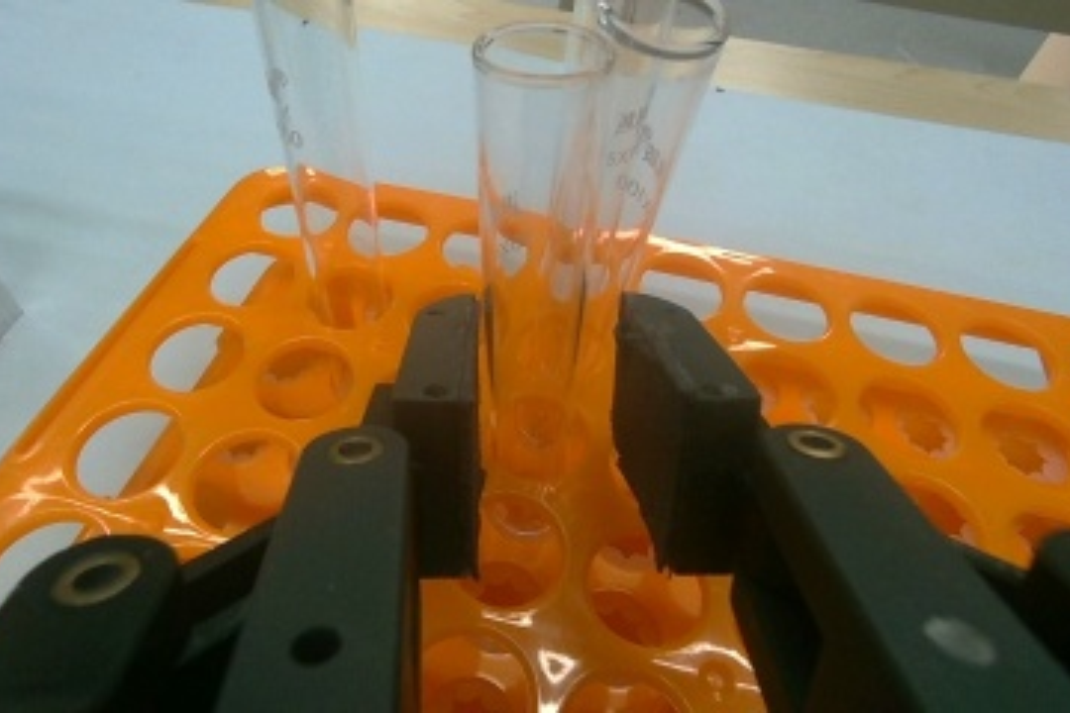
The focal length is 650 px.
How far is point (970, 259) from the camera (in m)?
0.23
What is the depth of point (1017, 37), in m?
1.89
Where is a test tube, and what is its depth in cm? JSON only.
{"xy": [319, 54], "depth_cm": 10.0}
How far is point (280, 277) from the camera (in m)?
0.14
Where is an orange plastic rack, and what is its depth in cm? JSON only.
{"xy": [578, 631], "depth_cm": 9.6}
